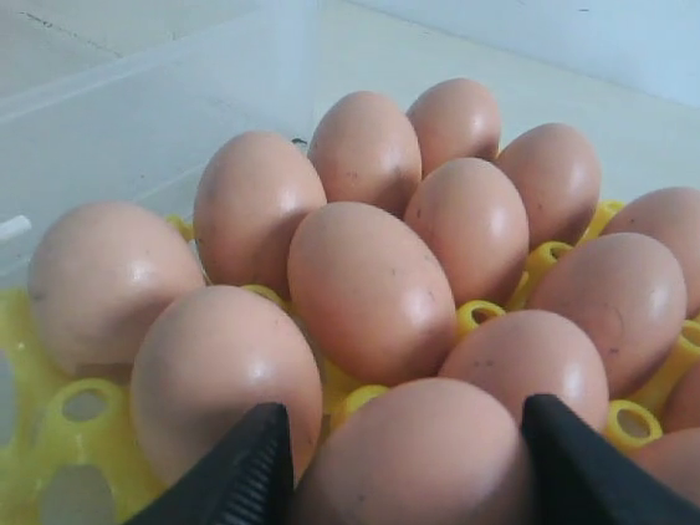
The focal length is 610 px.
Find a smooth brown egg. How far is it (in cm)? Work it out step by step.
Location: (465, 210)
Opposite edges: (438, 169), (513, 289)
Apparent size = √((513 - 438)² + (289 - 169)²) = 142 px
Actual size ≈ 4.3 cm
Distance = focal length · actual size / apparent size = 610 · 4.3 / 142 = 18.5 cm
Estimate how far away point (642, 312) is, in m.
0.16
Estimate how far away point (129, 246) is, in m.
0.14
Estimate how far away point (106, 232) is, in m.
0.14
